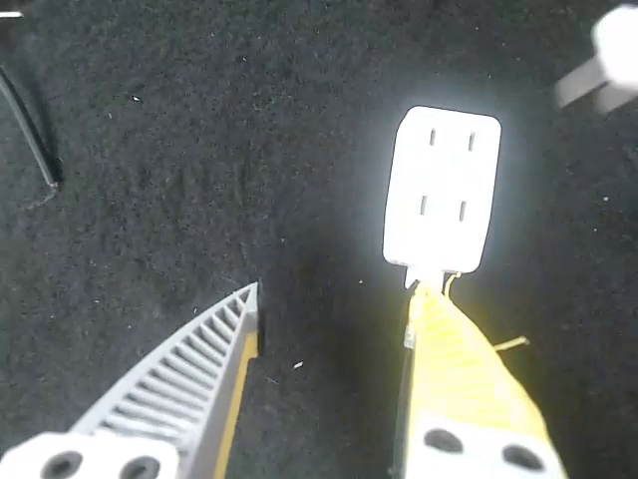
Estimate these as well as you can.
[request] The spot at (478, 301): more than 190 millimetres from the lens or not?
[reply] No
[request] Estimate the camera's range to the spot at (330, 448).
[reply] 147 millimetres
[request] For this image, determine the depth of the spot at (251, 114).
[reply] 170 millimetres
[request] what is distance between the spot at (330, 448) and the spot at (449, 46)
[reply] 150 millimetres
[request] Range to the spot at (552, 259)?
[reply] 156 millimetres
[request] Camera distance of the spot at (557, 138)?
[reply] 164 millimetres
